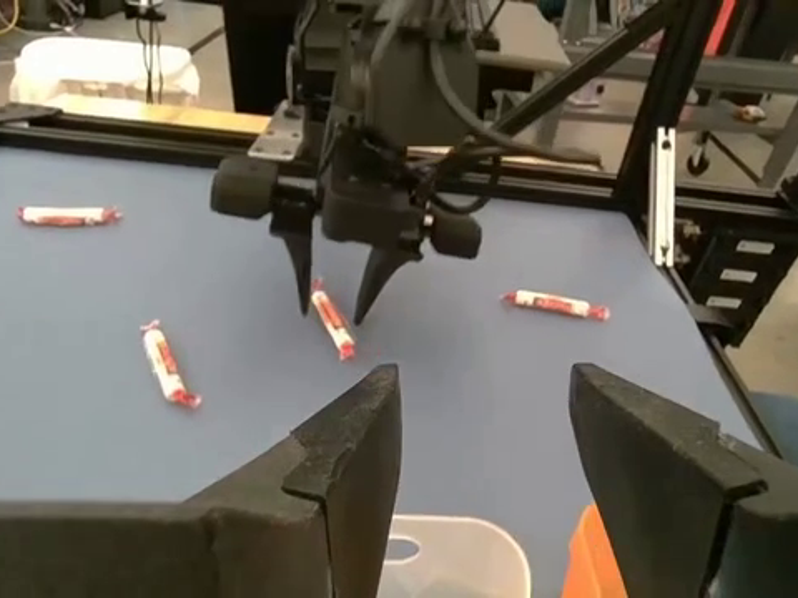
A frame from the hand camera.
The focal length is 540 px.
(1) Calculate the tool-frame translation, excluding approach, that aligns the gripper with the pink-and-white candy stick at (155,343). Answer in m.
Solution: Left: 0.203 m, down: 0.095 m.
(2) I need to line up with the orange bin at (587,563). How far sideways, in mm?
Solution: Right: 54 mm.
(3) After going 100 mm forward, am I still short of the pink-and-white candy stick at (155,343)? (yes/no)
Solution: Yes.
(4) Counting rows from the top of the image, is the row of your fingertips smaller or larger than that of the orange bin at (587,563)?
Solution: Smaller.
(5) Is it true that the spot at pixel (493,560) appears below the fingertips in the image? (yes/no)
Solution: Yes.
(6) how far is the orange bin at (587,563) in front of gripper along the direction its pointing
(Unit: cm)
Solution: 7.9 cm.
